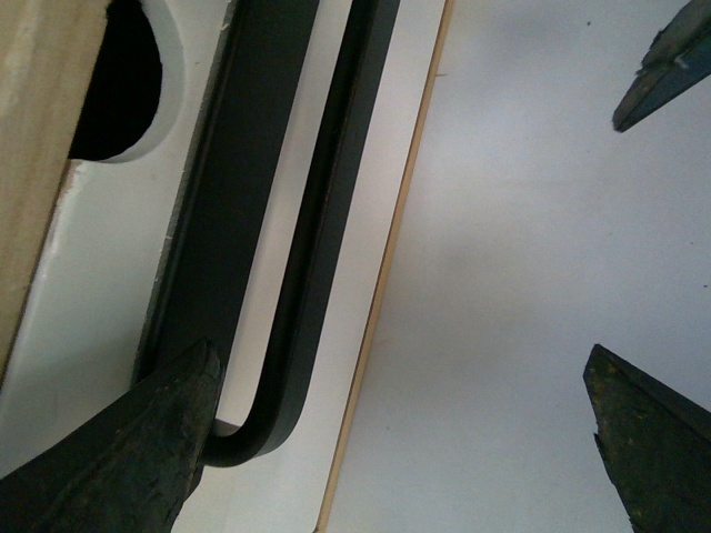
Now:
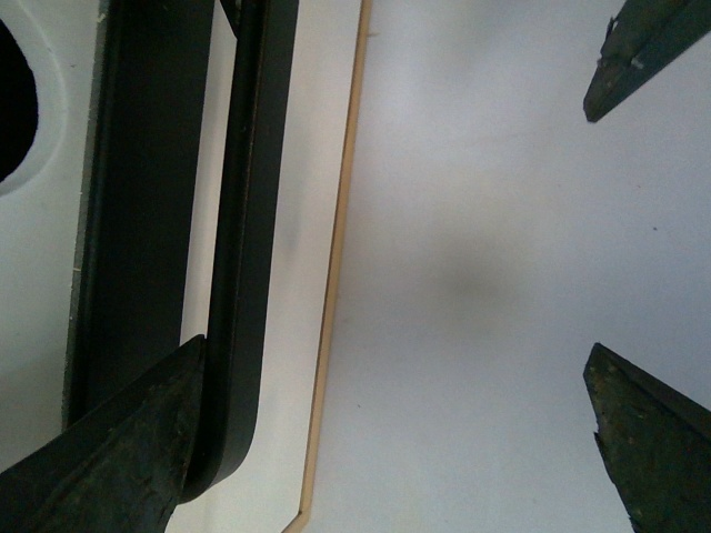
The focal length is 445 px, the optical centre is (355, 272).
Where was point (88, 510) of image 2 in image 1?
on the gripper
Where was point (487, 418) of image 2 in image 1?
[517, 456]
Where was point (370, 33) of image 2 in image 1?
[438, 74]
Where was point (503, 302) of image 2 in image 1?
[545, 342]
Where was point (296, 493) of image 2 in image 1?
[316, 507]
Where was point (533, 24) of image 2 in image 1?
[598, 79]
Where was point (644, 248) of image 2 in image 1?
[695, 303]
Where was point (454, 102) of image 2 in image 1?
[514, 144]
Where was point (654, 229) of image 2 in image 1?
[707, 286]
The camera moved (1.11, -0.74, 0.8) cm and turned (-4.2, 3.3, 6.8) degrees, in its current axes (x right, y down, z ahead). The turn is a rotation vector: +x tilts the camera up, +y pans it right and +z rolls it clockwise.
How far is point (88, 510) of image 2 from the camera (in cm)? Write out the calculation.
In image 1: it moves with the camera, so can't triangulate
Depth ≈ 6.1 cm
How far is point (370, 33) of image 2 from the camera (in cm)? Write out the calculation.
In image 1: (438, 74)
Lens distortion: small
Corrected for the turn = (438, 74) rotated by (4.2, -3.3, -6.8) degrees = (388, 28)
Disparity in x = 388 - 370 = 18 px
Pixels from centre = 388 - 355 = 33 px
Depth = (focal length × move right - pixels from centre × move ahead) / disparity = (445 × 1.11 - 33 × 0.8) / 18 = (493.95 - 26.4) / 18 = 467.55 / 18 = 26.0 cm
